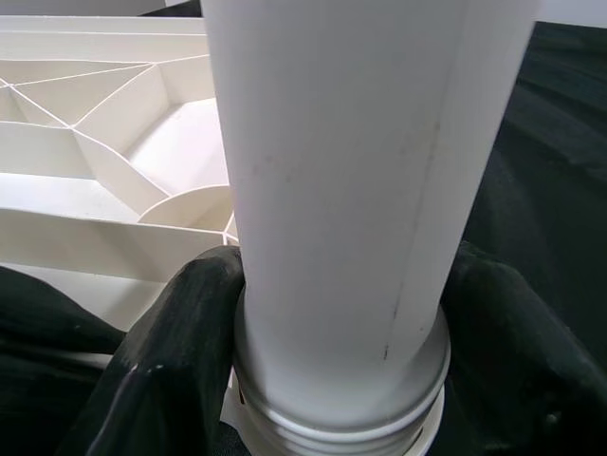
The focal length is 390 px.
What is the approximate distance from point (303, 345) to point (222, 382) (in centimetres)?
1.7

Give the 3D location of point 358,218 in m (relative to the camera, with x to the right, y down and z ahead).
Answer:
(0.008, -0.001, 0.053)

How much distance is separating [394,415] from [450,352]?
0.02 m

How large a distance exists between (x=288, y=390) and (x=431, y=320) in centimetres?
2.9

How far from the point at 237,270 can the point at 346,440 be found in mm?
37

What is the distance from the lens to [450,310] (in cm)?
7.2

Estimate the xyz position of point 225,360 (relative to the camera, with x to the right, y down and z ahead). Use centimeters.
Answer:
(-1.4, 2.5, 7.0)

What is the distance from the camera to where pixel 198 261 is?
7.8 centimetres

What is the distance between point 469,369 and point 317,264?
0.04 metres

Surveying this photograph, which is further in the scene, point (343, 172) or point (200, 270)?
point (200, 270)

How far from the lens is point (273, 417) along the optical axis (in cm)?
7.1

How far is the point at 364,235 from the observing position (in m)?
0.05

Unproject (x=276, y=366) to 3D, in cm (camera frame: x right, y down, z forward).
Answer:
(-0.5, 2.5, 6.8)

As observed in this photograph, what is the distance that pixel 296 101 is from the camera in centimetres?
5.0

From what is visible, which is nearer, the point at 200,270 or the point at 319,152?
the point at 319,152

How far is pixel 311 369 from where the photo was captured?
0.07m

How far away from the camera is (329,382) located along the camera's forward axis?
6.7 centimetres

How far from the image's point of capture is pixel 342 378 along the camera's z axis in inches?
2.61

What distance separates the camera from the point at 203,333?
0.201 ft

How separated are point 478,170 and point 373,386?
41 millimetres
